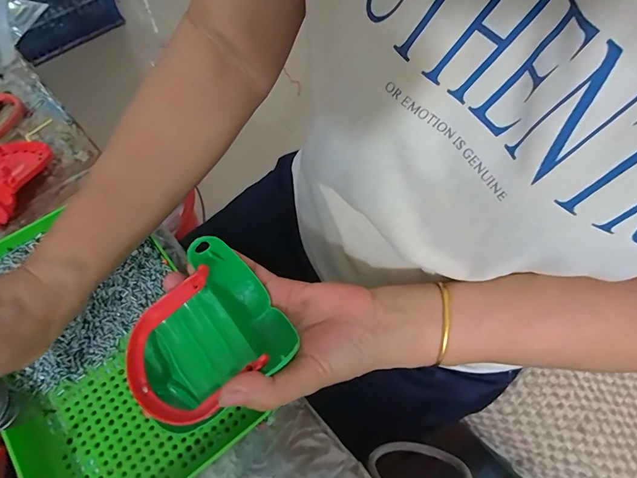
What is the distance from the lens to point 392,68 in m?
0.186

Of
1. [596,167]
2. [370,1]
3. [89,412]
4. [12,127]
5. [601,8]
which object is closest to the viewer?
[601,8]

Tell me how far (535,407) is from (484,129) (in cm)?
39.4

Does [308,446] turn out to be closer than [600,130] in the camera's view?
No

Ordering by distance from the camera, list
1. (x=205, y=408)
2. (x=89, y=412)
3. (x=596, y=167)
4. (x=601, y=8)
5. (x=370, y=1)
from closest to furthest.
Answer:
(x=601, y=8), (x=596, y=167), (x=370, y=1), (x=205, y=408), (x=89, y=412)

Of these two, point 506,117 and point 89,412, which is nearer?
point 506,117

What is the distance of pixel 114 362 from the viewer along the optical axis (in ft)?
0.937

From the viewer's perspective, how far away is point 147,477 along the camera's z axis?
25.2cm

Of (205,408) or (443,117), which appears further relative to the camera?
(205,408)

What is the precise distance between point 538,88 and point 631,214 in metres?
0.066

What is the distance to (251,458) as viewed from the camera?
0.889ft

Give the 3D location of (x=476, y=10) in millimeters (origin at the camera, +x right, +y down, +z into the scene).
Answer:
(66, -96, 159)

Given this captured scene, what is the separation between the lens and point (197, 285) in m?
0.235

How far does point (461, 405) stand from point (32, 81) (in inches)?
24.07

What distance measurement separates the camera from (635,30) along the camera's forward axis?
0.431ft

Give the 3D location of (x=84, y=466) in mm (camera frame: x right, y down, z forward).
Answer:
(-161, 156, 253)

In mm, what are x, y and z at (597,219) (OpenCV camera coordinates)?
(121, -9, 167)

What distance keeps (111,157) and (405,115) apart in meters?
0.187

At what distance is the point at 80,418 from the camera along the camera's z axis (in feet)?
0.877

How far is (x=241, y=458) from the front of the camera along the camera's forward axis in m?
0.271

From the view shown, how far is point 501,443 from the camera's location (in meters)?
0.454

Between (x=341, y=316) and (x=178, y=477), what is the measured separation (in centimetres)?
15.7

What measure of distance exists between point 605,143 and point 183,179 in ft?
0.817
